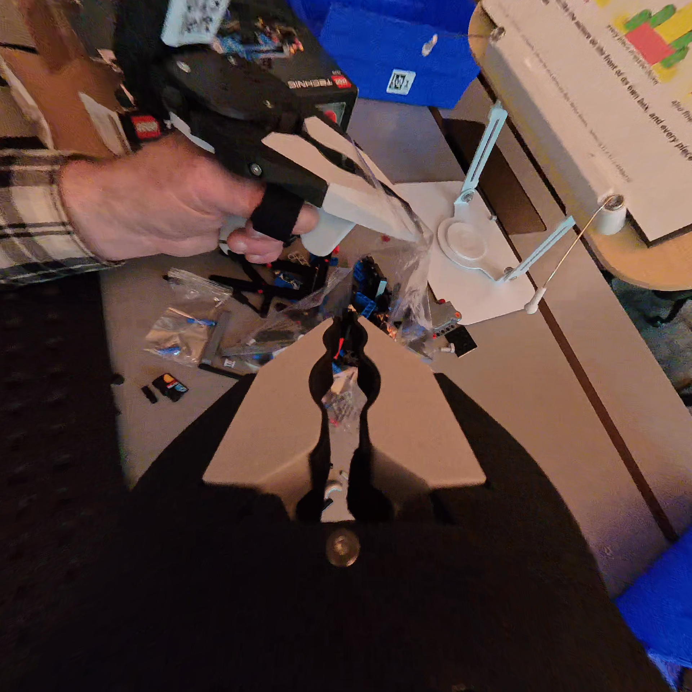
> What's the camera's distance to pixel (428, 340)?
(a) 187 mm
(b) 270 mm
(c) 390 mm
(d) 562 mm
b
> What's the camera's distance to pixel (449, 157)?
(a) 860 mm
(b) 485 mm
b
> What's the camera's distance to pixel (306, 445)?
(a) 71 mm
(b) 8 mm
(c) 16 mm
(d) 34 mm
a
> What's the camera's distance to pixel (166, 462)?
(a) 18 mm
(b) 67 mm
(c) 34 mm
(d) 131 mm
b
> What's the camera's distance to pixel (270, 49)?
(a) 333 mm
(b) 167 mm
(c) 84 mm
a
